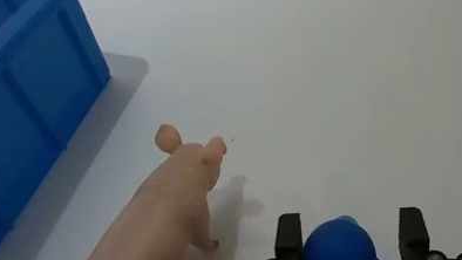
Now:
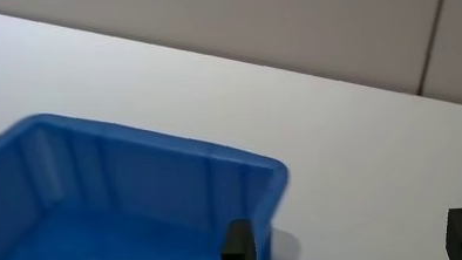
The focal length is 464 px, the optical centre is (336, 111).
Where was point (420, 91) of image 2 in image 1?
out of view
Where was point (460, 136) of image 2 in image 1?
out of view
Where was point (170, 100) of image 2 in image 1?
out of view
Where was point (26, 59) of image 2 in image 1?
out of view
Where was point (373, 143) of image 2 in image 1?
out of view
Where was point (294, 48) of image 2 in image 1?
out of view
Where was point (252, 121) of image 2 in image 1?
out of view
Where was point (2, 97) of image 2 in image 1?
out of view
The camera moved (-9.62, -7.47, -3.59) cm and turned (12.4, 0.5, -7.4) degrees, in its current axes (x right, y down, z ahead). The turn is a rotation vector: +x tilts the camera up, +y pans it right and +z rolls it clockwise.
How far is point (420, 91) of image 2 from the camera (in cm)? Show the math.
In image 1: out of view, so can't triangulate
Depth by eye ≈ 52.1 cm
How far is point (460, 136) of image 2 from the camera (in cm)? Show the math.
In image 1: out of view, so can't triangulate
Depth by eye ≈ 45.8 cm
